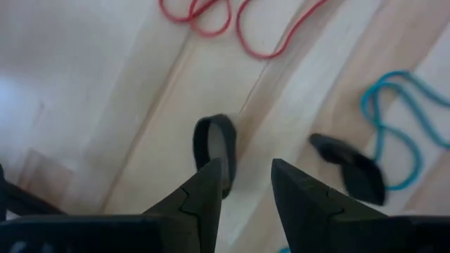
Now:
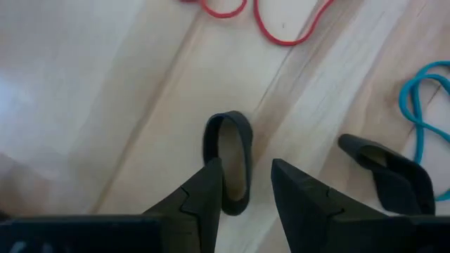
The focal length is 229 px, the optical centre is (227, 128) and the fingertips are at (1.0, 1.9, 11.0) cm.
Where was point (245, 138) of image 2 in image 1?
[228, 139]
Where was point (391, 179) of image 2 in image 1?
[354, 172]
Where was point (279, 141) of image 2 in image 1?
[260, 139]
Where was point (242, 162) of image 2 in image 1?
[226, 157]
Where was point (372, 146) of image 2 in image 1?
[339, 145]
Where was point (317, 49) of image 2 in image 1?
[291, 61]
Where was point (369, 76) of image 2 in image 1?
[336, 83]
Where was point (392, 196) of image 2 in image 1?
[356, 186]
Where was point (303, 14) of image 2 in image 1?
[278, 32]
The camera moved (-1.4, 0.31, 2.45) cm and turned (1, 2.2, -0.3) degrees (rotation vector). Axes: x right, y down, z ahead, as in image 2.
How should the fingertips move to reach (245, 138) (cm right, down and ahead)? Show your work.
Same point in image 1: (228, 139)
Lens distortion: small
Without the rotation = (228, 139) rotated by (-1, -2.2, 0.3) degrees = (219, 143)
Shift in x = 219 - 245 = -26 px
Pixels from centre = 219 - 227 = -8 px
Depth = (focal length * move right - pixels from centre * move ahead) / shift = (229 * (-1.4) - (-8) * 2.45) / (-26) = (-320.6 - (-19.6)) / (-26) = -301 / (-26) = 11.6 cm
Right of the camera = (x - centre x) * depth / focal length = (245 - 227) * 11.6 / 229 = 0.9 cm
Down from the camera = (y - centre y) * depth / focal length = (138 - 128) * 11.6 / 229 = 0.5 cm
From the fingertips = (right, down, depth) - fingertips = (0.9, 0.5, 11.6) - (1.0, 1.9, 11.0) = (-0.1, -1.4, 0.6) cm
Between the fingers? maybe
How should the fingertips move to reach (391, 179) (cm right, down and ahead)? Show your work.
Same point in image 1: (354, 172)
Lens distortion: small
Without the rotation = (354, 172) rotated by (-1, -2.2, 0.3) degrees = (343, 176)
Shift in x = 343 - 391 = -48 px
Pixels from centre = 343 - 227 = 116 px
Depth = (focal length * move right - pixels from centre * move ahead) / shift = (229 * (-1.4) - 116 * 2.45) / (-48) = (-320.6 - 284.2) / (-48) = -604.8 / (-48) = 12.6 cm
Right of the camera: about 9.2 cm
Down from the camera: about 2.9 cm
From the fingertips = (right, down, depth) - fingertips = (9.2, 2.9, 12.6) - (1.0, 1.9, 11.0) = (8.2, 1.0, 1.6) cm
Between the fingers? no
